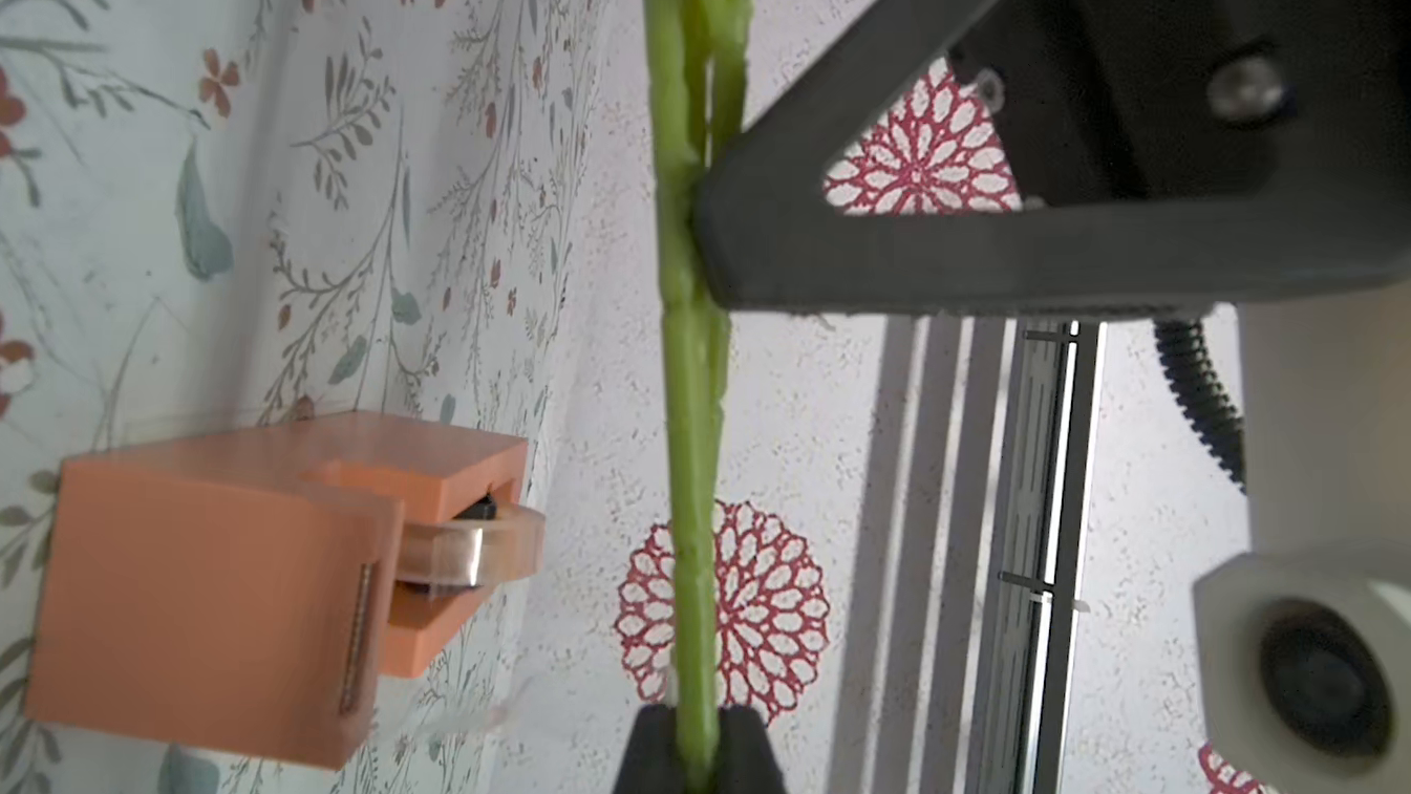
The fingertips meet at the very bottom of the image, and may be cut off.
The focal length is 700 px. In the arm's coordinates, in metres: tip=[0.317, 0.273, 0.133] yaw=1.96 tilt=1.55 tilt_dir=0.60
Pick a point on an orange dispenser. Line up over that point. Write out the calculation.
Orange dispenser: at (230, 619)
Spot straight below the gripper: (707, 748)
Gap right in the picture ≈ -0.010 m
Gap up in the picture ≈ -0.028 m (measured in the arm's xy plane; from this camera angle, the point appears above the landing spot)
Picture right, in the arm's axes = (cos(yaw), sin(yaw)) = (cos(1.96), sin(1.96)) = (-0.379, 0.925)
Picture up, in the arm's axes = (-sin(yaw), cos(yaw)) = (-0.925, -0.379)
Move = gap right × picture right + gap up × picture up = -0.010 × (-0.379, 0.925) + (-0.028) × (-0.925, -0.379) = (0.030, 0.001) m
New position = tip + move = (0.317, 0.273) + (0.030, 0.001) = (0.347, 0.274) m
Distance to move = √(0.030² + 0.001²) = 0.030 m
Lined up already (within 0.02 m)? 0.030 ≥ 0.02, so no
